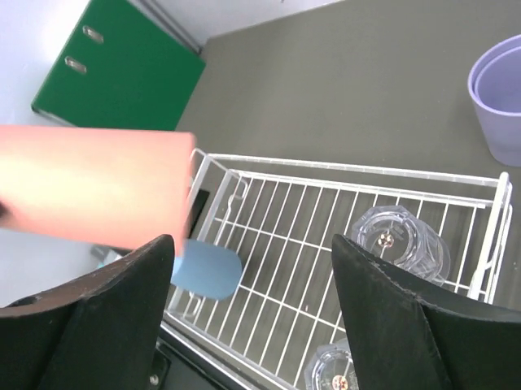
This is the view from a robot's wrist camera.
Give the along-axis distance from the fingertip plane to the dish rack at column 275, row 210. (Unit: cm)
24.5
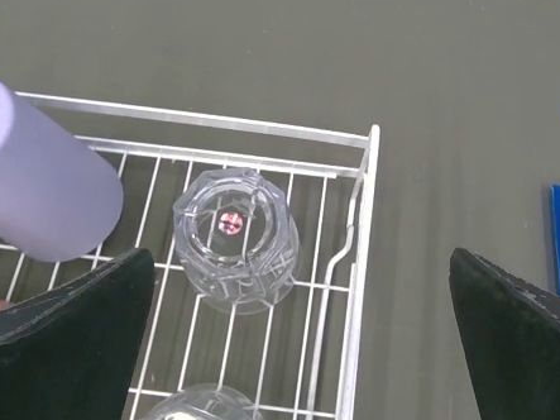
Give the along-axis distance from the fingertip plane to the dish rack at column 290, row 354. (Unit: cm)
6.6
